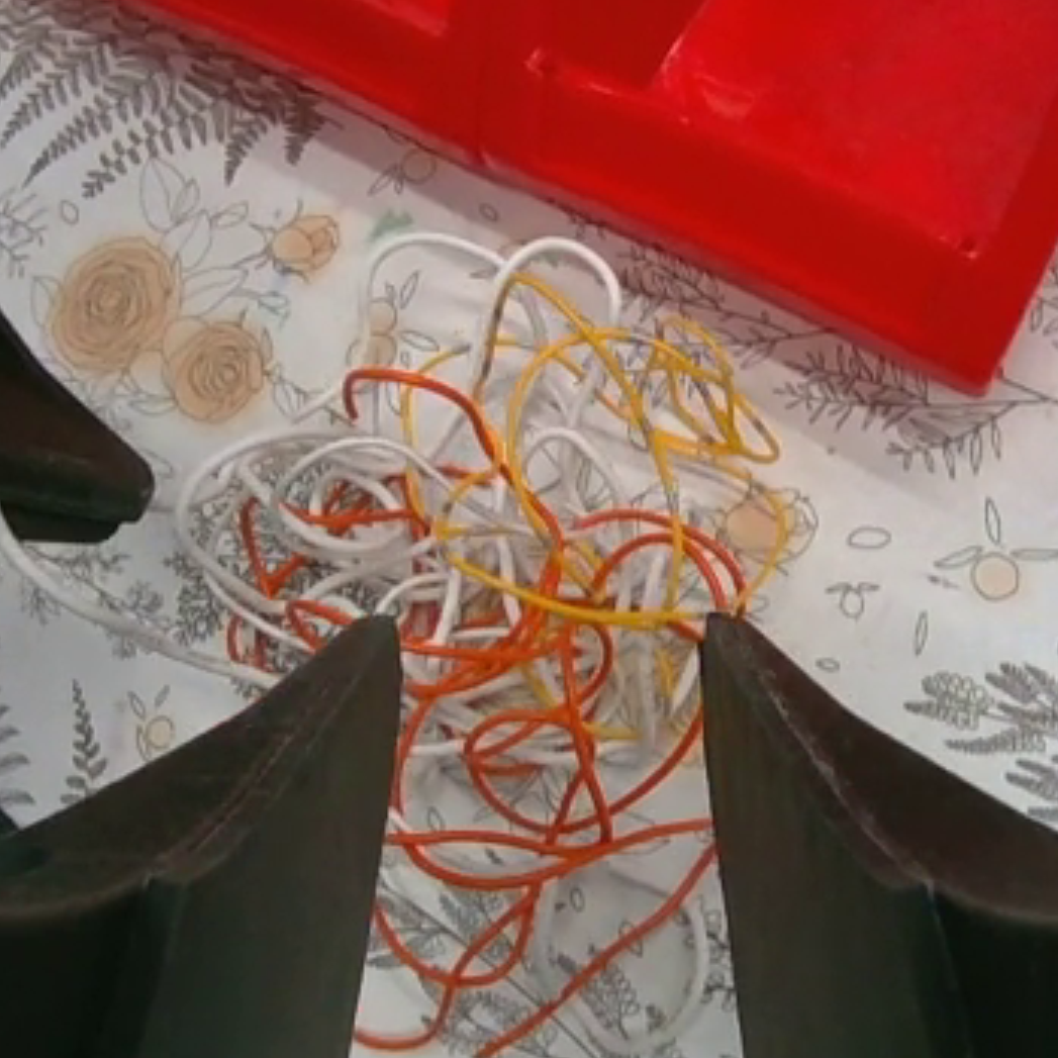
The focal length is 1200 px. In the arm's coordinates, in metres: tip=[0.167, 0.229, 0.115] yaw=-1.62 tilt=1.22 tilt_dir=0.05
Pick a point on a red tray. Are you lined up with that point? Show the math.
Red tray: pixel (844, 22)
Spot straight below the gripper: (695, 744)
Gap right in the picture ≈ 0.043 m
Gap up in the picture ≈ 0.164 m
Picture right, in the arm's axes = (cos(yaw), sin(yaw)) = (cos(-1.62), sin(-1.62)) = (-0.049, -0.999)
Picture up, in the arm's axes = (-sin(yaw), cos(yaw)) = (0.999, -0.049)
Move = gap right × picture right + gap up × picture up = 0.043 × (-0.049, -0.999) + 0.164 × (0.999, -0.049) = (0.162, -0.051) m
New position = tip + move = (0.167, 0.229) + (0.162, -0.051) = (0.329, 0.178) m
Length of the move = √(0.162² + (-0.051)²) = 0.170 m
Lined up (within 0.02 m)? 0.170 ≥ 0.02, so no
